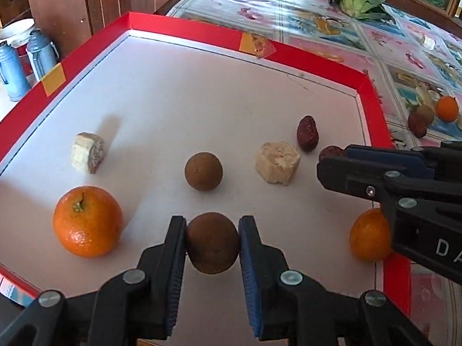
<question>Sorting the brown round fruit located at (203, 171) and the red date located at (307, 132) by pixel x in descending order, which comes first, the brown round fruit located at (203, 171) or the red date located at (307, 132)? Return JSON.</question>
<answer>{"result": "the red date"}</answer>
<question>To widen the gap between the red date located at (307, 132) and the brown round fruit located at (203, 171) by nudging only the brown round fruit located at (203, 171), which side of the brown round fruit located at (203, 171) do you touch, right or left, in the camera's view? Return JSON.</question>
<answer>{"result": "right"}</answer>
